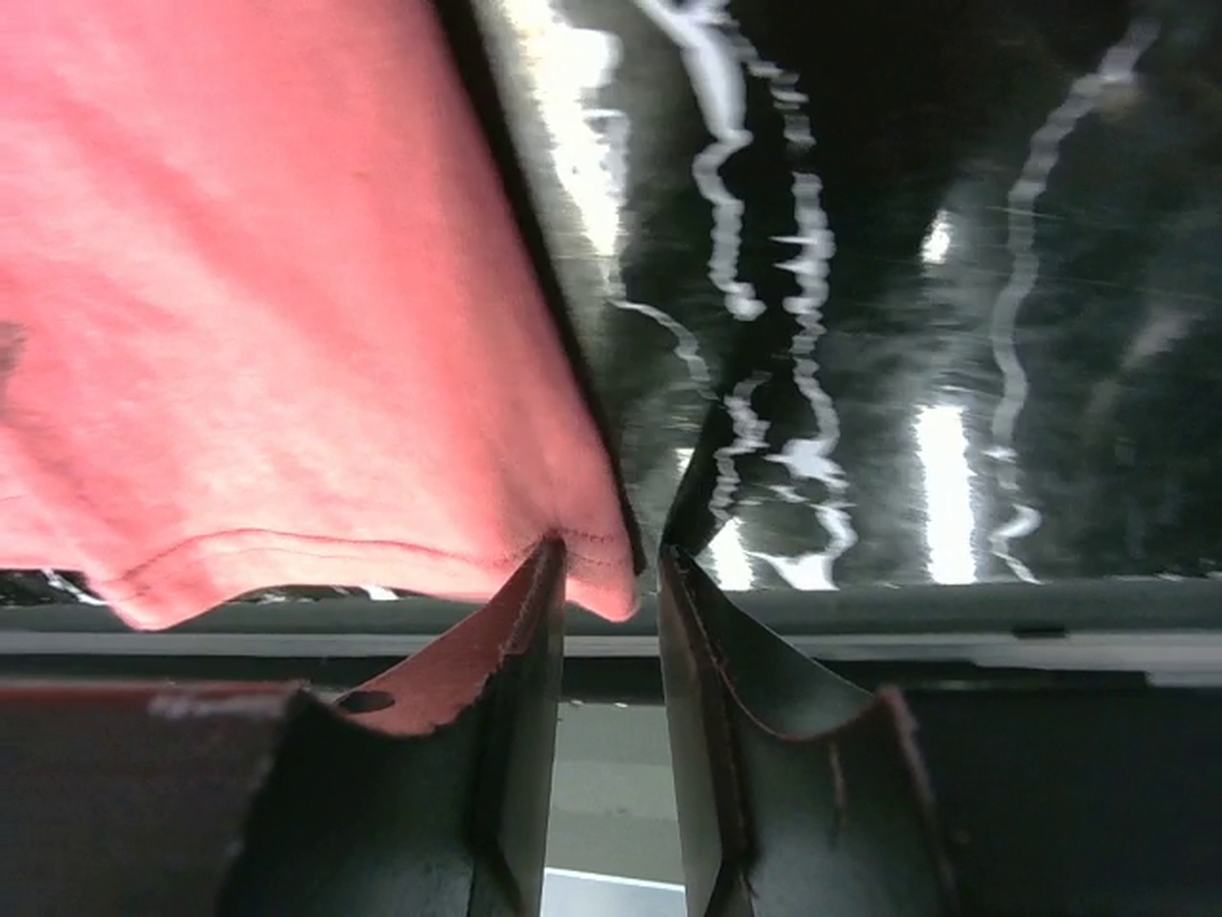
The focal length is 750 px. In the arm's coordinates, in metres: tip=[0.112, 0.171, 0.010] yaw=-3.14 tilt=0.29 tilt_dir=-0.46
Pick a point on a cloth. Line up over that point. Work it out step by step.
Cloth: at (287, 367)
Going straight down, the gripper lands at: (609, 564)
Offset right in the picture ≈ -0.054 m
Offset up in the picture ≈ 0.043 m
Picture right, in the arm's axes = (cos(yaw), sin(yaw)) = (cos(-3.14), sin(-3.14)) = (-1.000, -0.002)
Picture up, in the arm's axes = (-sin(yaw), cos(yaw)) = (0.002, -1.000)
Move = offset right × picture right + offset up × picture up = -0.054 × (-1.000, -0.002) + 0.043 × (0.002, -1.000) = (0.054, -0.043) m
Goal = tip + move = (0.112, 0.171) + (0.054, -0.043) = (0.166, 0.128) m
Length of the move = √(0.054² + (-0.043)²) = 0.069 m
Lined up to begin with (within 0.02 m)? 0.069 ≥ 0.02, so no
